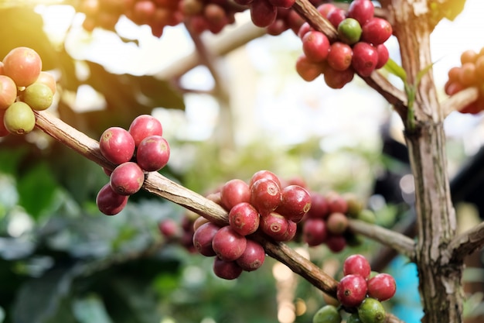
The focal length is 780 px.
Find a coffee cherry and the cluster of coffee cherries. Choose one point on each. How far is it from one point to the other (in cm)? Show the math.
Coffee cherry: pixel (117, 145), depth ≈ 29.4 cm
Cluster of coffee cherries: pixel (250, 220), depth ≈ 30.6 cm
Difference across the image ≈ 5.8 cm
Depth difference = 30.6 − 29.4 = 1.2 cm
Total distance = √(difference across the image² + depth difference²) = √(5.8² + 1.2²) = 5.9 cm
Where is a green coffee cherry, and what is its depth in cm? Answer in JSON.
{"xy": [19, 118], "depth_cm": 28.7}
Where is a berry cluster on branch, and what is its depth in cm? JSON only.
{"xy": [131, 160], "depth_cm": 30.8}
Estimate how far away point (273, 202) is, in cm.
30.7
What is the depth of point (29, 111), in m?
0.291
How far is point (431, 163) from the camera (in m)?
0.377
